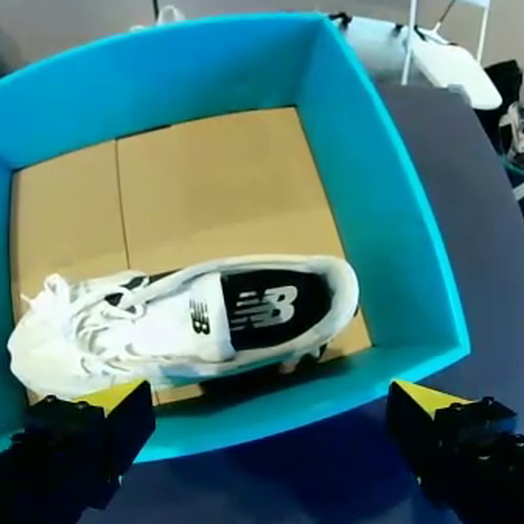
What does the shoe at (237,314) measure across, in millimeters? around 68 mm
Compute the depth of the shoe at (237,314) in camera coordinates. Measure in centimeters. around 25.5 cm
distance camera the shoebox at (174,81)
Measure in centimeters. around 26.7 cm
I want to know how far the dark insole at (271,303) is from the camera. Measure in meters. around 0.258 m
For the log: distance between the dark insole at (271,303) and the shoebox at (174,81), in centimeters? around 22.5 cm
